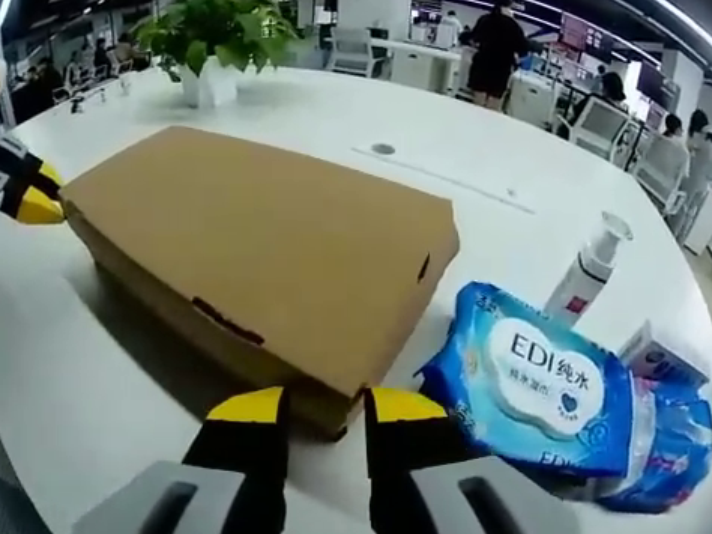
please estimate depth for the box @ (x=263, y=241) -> 15.6 cm.
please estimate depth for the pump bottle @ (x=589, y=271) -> 18.7 cm.
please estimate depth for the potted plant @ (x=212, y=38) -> 47.2 cm.
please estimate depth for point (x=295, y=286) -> 13.7 cm.
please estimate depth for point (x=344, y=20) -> 414.2 cm.
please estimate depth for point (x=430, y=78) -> 262.3 cm.
